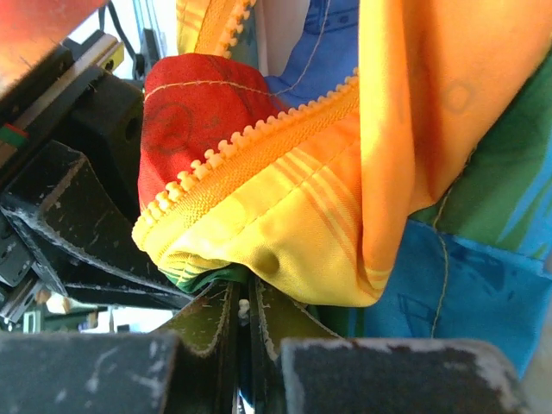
Out of the spot at pixel [70, 287] and the spot at pixel [353, 147], the one further from the camera is the spot at pixel [70, 287].
In camera coordinates, the spot at pixel [445, 327] has a depth of 3.6 in.
The spot at pixel [70, 287] lies at a distance from the spot at pixel [536, 211] of about 6.5 in.
The distance between the camera and the spot at pixel [323, 390] comes out to 1.2 in.
Between the spot at pixel [45, 75] and the spot at pixel [409, 124], the greater distance from the camera belongs to the spot at pixel [45, 75].
The distance from the spot at pixel [353, 147] to the spot at pixel [323, 390] is 2.3 in.
The spot at pixel [536, 211] has a depth from the camera of 2.8 in.
